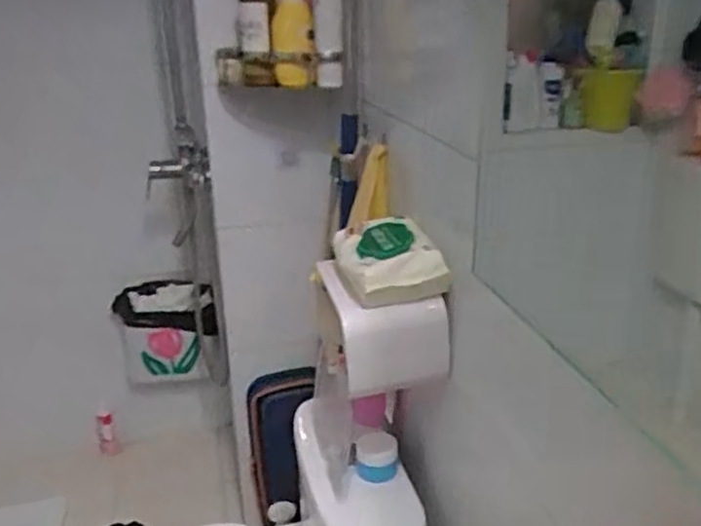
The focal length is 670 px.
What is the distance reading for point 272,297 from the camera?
1528 millimetres

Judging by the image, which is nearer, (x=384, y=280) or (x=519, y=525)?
(x=384, y=280)

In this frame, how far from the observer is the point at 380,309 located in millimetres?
816

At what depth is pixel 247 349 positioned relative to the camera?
63.27 inches

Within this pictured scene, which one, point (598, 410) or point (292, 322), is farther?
point (292, 322)

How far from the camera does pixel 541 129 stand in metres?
2.198

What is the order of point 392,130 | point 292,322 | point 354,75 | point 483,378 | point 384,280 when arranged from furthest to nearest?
point 292,322 > point 354,75 > point 392,130 > point 483,378 > point 384,280

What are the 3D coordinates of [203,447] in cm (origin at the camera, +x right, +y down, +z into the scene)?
(-43.3, 54.7, 201.8)

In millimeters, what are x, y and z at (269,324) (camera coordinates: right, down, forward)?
(-186, 142, 1558)

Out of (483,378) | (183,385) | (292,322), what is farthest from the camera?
(183,385)

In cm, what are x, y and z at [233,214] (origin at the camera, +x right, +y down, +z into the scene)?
(-25.6, -10.6, 148.7)

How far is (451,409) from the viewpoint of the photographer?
36.80 inches

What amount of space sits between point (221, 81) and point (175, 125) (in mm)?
273

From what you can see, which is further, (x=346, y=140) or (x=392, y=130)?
(x=346, y=140)

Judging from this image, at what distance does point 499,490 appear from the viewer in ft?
3.154

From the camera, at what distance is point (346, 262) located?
0.862 m

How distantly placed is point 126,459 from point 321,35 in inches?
58.14

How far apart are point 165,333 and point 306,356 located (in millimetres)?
589

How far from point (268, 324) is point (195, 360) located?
1.684ft

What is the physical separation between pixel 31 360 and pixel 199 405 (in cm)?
52.7

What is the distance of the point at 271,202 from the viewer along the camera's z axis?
143.1cm

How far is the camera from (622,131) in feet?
7.277

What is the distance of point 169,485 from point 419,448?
129.6cm
